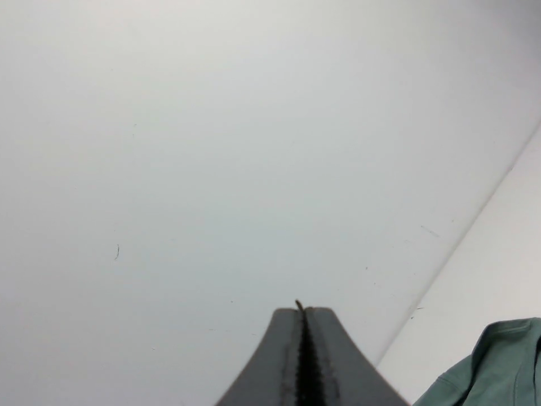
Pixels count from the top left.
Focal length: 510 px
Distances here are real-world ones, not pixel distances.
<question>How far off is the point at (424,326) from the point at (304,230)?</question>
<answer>8.7 inches</answer>
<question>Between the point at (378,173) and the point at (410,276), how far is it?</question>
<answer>Estimated: 6.7 inches.</answer>
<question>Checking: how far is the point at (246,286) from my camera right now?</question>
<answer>29.9 inches, roughly.</answer>
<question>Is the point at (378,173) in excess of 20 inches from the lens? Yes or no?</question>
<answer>yes</answer>
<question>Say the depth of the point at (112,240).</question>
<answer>The camera is 29.1 inches from the point at (112,240).</answer>
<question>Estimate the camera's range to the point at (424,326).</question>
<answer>Its depth is about 28.6 inches.</answer>
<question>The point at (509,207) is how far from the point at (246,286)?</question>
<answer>Roughly 15.3 inches.</answer>
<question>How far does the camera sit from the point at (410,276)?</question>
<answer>I'd say 31.1 inches.</answer>
